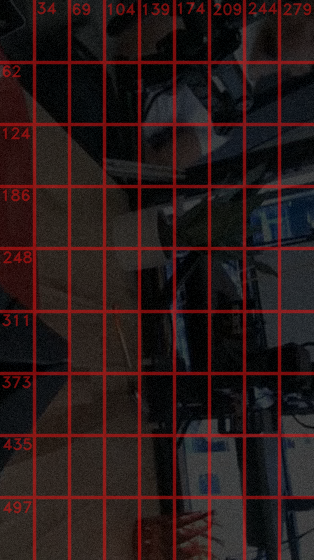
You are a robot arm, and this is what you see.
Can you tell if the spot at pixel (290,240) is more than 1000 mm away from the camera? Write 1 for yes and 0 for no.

1

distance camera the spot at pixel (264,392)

582 mm, roughly.

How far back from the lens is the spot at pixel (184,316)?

I'd estimate 1062 mm.

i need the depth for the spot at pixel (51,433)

Around 439 mm.

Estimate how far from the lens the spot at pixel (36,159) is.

That's 514 mm.

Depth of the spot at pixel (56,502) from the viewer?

Roughly 423 mm from the viewpoint.

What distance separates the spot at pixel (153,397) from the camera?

Somewhere near 732 mm.

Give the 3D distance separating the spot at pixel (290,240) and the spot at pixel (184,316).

About 2437 mm.

